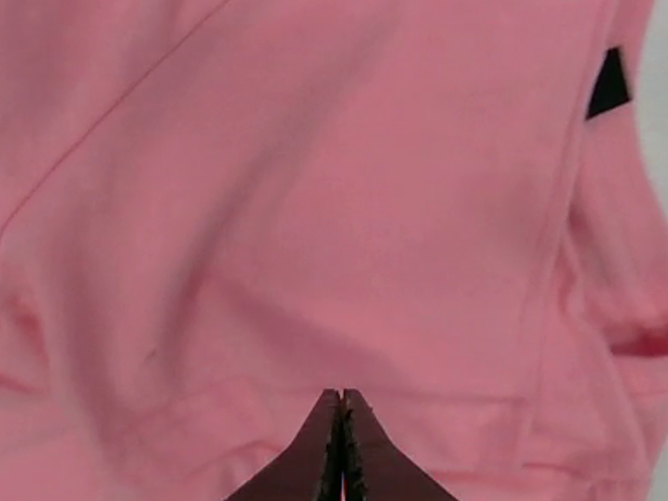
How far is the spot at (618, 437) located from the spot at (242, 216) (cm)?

~15 cm.

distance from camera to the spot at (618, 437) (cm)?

~23 cm.

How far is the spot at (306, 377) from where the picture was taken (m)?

~0.22 m.

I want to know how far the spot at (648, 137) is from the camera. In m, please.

~0.20 m.

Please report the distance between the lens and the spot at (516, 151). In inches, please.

~8 in.

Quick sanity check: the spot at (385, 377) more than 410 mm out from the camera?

No.

